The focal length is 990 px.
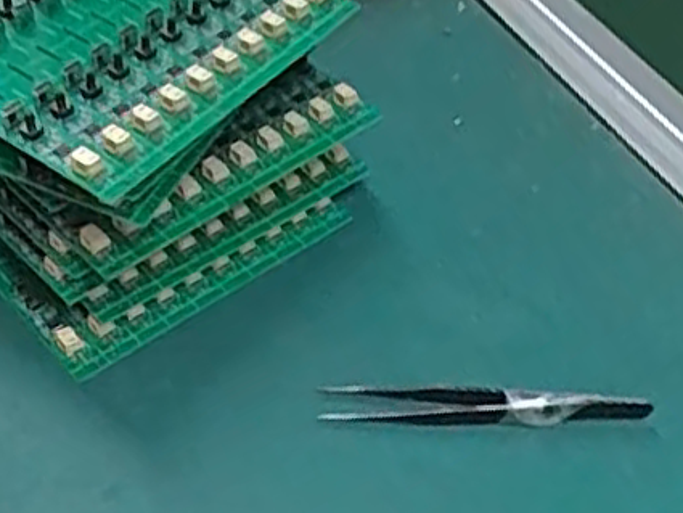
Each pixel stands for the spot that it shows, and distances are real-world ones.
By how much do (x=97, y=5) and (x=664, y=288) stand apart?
254 mm

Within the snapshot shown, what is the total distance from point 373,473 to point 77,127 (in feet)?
0.51

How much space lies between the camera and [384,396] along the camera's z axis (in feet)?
1.19

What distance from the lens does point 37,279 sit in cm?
36.7

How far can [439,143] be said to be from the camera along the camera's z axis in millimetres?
469

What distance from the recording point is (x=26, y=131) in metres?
0.32

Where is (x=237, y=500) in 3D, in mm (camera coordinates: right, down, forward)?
(-35, 84, 331)

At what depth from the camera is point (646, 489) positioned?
0.35 m

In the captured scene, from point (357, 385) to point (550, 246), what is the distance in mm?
124

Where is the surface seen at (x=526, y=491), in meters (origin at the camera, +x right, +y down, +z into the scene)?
(0.063, 0.081, 0.343)

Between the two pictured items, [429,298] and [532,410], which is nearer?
[532,410]

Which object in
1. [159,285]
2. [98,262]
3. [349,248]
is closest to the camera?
[98,262]

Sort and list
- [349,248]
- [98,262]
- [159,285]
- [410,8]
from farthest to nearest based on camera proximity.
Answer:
1. [410,8]
2. [349,248]
3. [159,285]
4. [98,262]

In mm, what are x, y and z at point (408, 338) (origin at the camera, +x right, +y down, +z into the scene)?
(26, 32, 389)

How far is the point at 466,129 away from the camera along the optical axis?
0.48 metres

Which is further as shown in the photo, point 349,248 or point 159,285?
point 349,248

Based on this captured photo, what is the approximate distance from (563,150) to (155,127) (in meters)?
0.23

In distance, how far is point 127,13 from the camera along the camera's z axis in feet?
1.22

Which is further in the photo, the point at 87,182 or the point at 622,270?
the point at 622,270

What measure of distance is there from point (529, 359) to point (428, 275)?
0.05 metres

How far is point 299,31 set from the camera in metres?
0.38

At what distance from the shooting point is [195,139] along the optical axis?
33.4cm

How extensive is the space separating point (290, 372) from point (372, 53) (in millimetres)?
199
